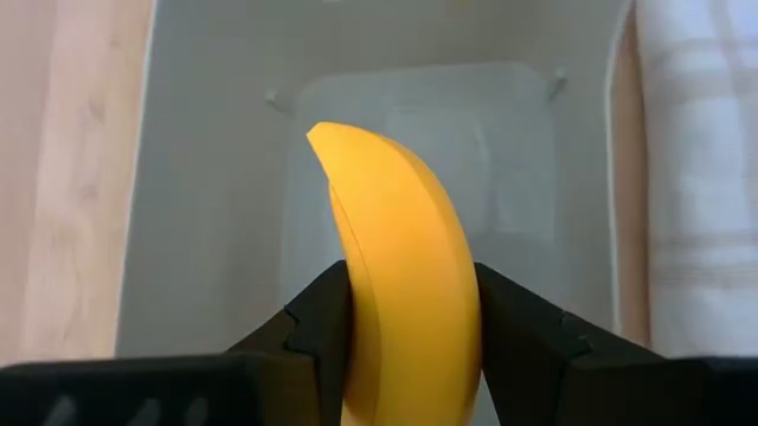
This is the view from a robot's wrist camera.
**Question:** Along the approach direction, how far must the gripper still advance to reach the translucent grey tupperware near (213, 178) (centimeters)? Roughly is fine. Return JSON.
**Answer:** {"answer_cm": 4}

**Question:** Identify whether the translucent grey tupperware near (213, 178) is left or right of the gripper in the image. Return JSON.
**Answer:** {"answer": "left"}

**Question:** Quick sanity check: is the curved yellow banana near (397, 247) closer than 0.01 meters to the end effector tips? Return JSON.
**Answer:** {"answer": false}

